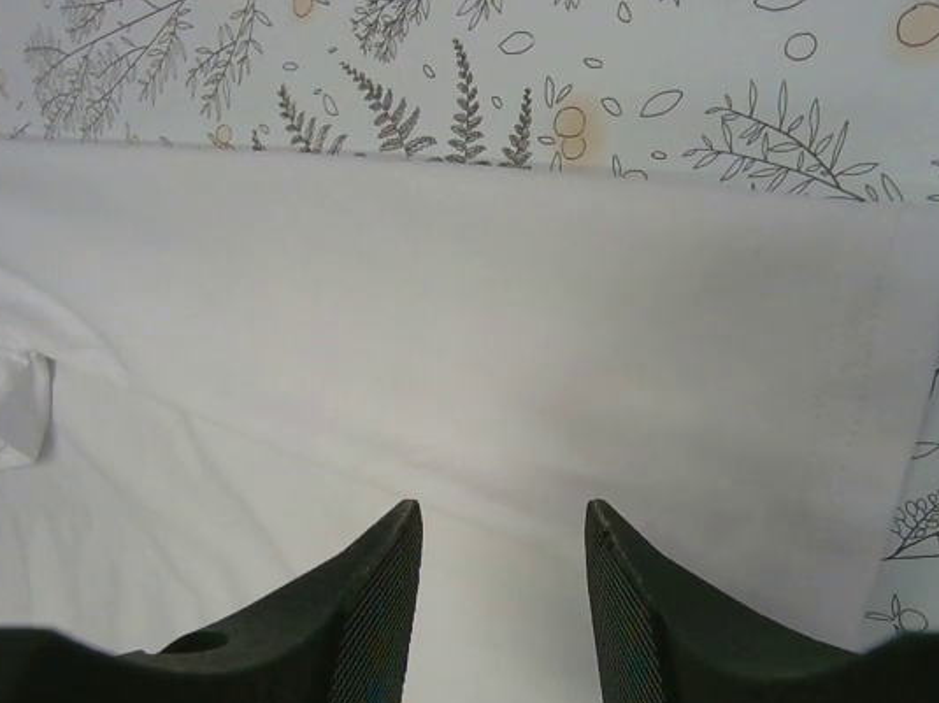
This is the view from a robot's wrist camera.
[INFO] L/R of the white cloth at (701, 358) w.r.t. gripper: Right.
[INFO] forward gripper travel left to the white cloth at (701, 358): 41 millimeters.
